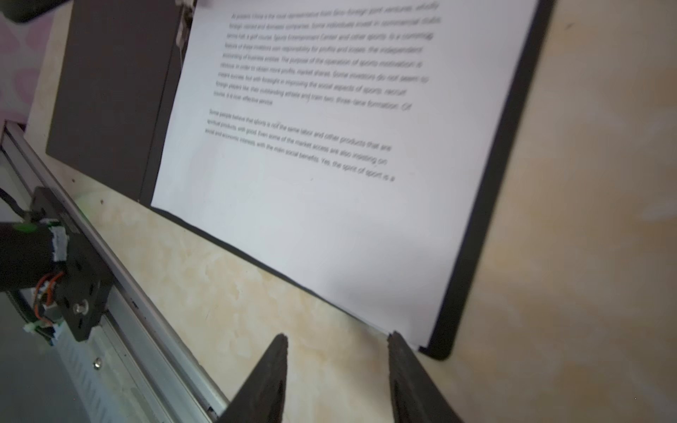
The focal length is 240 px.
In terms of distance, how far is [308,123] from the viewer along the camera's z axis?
13.8 cm

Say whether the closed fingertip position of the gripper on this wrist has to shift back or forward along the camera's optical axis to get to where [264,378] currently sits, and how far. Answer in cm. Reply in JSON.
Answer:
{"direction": "back", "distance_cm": 2.4}

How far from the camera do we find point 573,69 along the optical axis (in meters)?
0.091

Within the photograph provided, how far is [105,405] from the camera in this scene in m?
0.209

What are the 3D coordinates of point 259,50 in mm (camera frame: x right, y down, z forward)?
(-51, -101, 158)

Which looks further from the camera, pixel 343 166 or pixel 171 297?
pixel 171 297

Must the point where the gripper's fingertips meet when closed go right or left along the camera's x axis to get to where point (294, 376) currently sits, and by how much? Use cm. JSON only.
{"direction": "left", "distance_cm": 2.3}

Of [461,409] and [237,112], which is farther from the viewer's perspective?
[237,112]

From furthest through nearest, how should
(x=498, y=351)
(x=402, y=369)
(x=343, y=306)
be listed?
(x=343, y=306), (x=498, y=351), (x=402, y=369)

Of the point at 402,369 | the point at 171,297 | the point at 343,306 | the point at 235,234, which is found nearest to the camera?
the point at 402,369

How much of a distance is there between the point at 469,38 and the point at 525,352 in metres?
0.124

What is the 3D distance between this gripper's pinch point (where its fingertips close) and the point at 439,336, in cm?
4.7

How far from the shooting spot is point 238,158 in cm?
16.1

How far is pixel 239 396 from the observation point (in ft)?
0.211

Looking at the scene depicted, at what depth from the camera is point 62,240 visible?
9.48 inches

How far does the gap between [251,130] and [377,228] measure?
104 mm

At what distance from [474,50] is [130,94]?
28.6 cm

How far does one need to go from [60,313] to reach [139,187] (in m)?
0.166

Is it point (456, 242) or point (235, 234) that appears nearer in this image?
point (456, 242)

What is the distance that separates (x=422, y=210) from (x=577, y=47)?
8.1 cm

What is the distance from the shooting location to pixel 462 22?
106 millimetres

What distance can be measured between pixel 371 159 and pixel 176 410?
0.710 ft

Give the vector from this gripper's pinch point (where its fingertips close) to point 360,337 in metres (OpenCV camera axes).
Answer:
(0.013, 0.009, 0.025)

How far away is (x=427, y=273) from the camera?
0.108 m

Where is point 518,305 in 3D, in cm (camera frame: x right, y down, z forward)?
(7.2, 3.5, 9.4)

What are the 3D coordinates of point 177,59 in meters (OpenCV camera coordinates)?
(-0.132, -0.119, 0.197)

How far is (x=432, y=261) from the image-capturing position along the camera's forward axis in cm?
10.7
